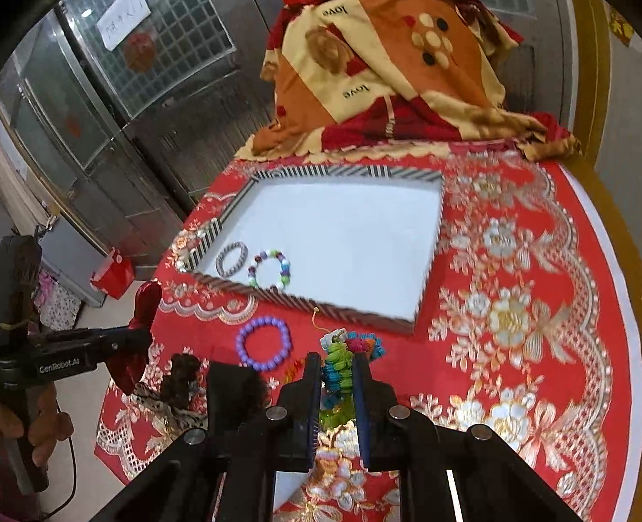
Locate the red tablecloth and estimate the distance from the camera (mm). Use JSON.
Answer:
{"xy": [523, 268], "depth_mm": 241}

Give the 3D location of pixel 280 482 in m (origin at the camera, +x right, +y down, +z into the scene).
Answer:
(-0.035, 0.176, 0.158)

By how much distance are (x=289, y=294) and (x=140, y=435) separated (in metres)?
0.305

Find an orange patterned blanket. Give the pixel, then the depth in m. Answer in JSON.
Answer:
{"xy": [397, 73], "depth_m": 0.429}

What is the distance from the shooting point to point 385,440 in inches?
2.36

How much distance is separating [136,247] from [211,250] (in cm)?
195.2

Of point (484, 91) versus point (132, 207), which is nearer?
point (484, 91)

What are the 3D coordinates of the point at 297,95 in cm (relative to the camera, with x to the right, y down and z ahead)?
(-5.6, -38.8, 53.2)

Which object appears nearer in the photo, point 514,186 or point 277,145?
point 514,186

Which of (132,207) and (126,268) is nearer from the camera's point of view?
(132,207)

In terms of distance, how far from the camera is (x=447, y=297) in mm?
253

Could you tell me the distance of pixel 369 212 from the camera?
0.361 meters

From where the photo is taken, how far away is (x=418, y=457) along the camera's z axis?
0.157 feet

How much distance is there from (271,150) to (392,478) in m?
0.637

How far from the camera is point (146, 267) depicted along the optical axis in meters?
2.072

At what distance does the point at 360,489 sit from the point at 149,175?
4.621ft

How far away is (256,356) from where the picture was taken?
27.8cm

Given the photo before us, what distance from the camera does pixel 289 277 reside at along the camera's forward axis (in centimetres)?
33.2

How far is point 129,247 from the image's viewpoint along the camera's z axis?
1.886 metres
